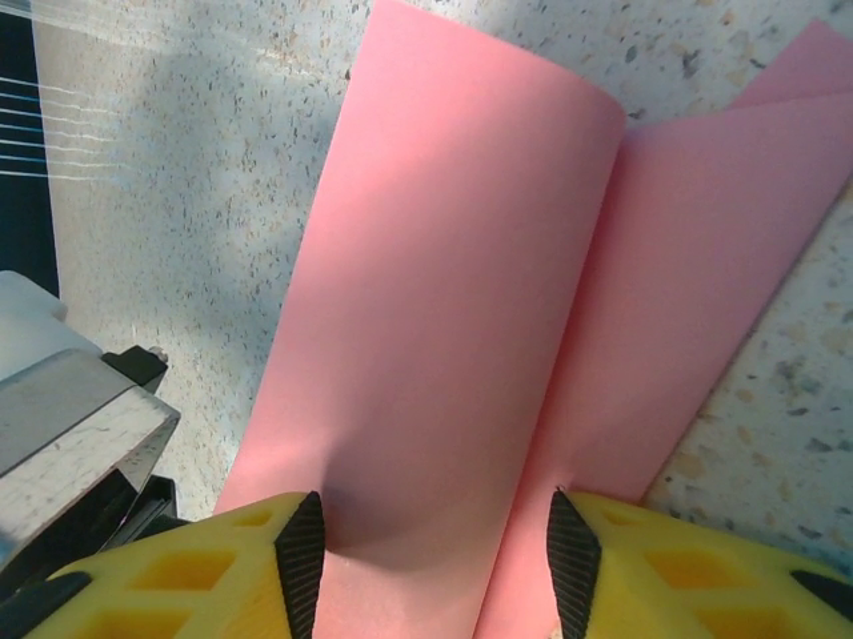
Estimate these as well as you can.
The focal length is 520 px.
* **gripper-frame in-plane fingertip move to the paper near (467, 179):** right by 0.4 centimetres and up by 5.7 centimetres
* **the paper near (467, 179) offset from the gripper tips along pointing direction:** 1.3 centimetres
